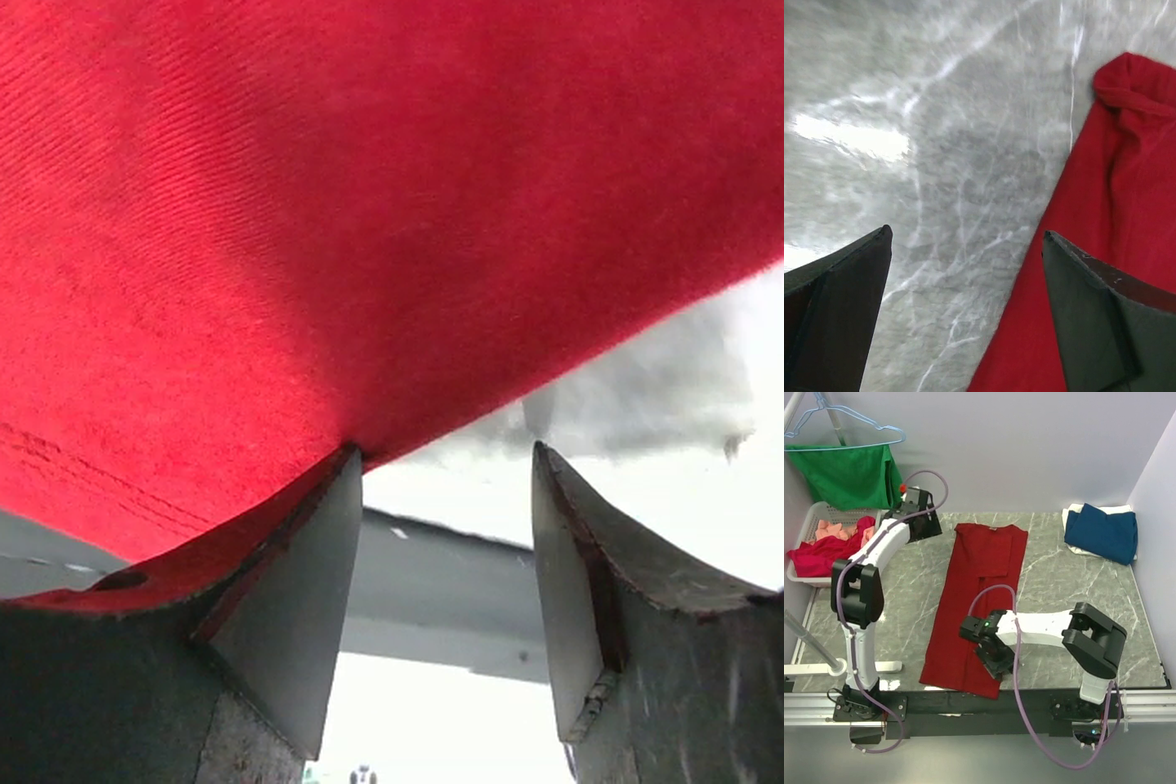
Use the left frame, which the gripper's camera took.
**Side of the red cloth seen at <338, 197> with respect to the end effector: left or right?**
Left.

